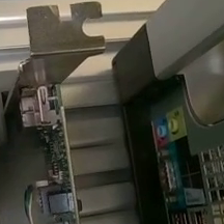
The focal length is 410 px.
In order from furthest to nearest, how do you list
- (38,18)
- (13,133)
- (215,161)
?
(13,133)
(215,161)
(38,18)

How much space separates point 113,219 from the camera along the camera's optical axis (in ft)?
0.763

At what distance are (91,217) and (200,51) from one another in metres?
0.108

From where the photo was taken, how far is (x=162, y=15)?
0.653 ft

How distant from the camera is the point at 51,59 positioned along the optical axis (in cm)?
10.9

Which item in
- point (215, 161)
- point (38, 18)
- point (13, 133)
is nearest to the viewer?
point (38, 18)

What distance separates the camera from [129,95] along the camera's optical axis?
235 millimetres

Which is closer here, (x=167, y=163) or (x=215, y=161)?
(x=215, y=161)

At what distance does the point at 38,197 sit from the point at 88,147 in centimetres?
9.0

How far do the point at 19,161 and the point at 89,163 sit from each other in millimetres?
43

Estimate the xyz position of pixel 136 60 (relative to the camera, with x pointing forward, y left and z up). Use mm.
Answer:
(225, -12, 26)

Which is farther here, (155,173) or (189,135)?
(155,173)

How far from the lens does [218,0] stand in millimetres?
163

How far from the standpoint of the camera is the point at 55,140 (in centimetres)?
15.2

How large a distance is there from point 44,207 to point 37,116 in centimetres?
3.4

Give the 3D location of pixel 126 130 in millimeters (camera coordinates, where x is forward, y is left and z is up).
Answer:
(242, -8, -11)

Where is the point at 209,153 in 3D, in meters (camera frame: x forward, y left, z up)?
(0.194, -0.043, -0.019)

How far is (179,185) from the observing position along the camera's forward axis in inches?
8.47

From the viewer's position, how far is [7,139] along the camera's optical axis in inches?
8.58

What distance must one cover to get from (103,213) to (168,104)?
0.231ft

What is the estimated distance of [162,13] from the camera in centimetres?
19.9

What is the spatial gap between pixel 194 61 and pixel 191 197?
0.065 m

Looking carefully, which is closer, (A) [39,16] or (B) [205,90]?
(A) [39,16]
